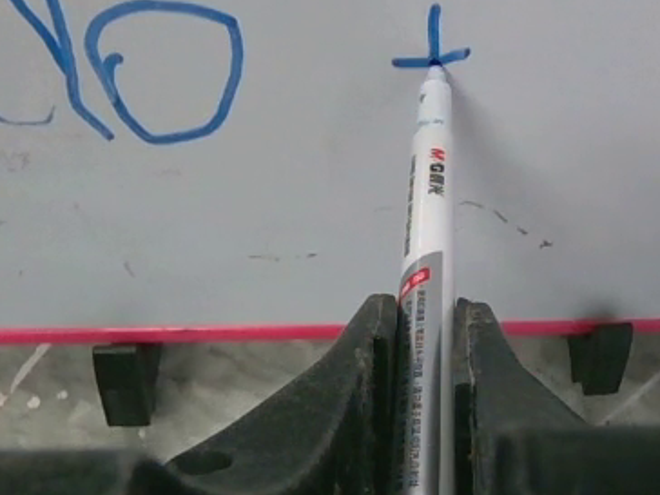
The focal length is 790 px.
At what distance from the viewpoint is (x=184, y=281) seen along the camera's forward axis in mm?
248

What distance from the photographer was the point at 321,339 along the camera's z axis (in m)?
0.285

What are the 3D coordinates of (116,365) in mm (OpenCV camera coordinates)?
(-62, 35, 250)

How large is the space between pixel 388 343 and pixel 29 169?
0.440ft

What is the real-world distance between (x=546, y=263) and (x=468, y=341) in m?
0.135

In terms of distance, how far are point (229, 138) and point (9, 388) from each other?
123 millimetres

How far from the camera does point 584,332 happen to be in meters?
0.266

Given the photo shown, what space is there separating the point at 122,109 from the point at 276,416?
13.5 centimetres

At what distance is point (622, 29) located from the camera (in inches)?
7.63

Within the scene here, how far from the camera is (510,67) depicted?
0.662 ft

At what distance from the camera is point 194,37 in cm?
19.7

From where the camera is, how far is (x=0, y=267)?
24.3cm

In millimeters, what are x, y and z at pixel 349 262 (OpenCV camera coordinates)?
(7, 4, 244)

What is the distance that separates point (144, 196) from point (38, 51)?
0.047 meters

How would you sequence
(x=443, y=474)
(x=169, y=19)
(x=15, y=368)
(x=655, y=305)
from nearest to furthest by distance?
(x=443, y=474) → (x=169, y=19) → (x=655, y=305) → (x=15, y=368)

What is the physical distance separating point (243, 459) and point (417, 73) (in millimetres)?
142

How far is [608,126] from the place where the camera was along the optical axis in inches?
8.37

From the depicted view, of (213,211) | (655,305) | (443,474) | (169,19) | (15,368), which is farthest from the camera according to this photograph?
(15,368)

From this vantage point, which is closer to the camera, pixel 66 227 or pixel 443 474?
pixel 443 474

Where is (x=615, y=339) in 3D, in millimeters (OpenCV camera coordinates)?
(97, 31, 256)

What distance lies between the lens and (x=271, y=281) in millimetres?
248

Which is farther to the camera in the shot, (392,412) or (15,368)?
(15,368)

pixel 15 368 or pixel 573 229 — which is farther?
pixel 15 368
